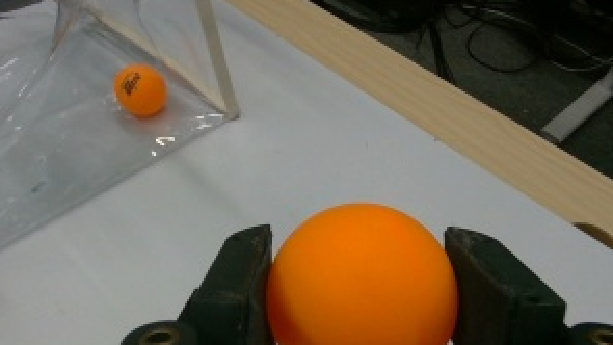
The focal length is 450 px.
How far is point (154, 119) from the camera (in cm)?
37.6
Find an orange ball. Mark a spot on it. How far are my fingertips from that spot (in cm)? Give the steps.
Where the fingertips would meet: at (357, 262), depth: about 11.2 cm
Orange ball: at (140, 84), depth: about 34.9 cm
Ahead = object depth - fingertip depth = 34.9 - 11.2 = 23.7 cm
Right of the fingertips: about -14.9 cm
Down from the fingertips: about -12.5 cm
Straight-line distance = sqrt(ahead^2 + right^2 + down^2) = sqrt(23.7^2 + (-14.9)^2 + (-12.5)^2) = 30.7 cm
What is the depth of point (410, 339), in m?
0.078
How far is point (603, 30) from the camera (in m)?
1.604
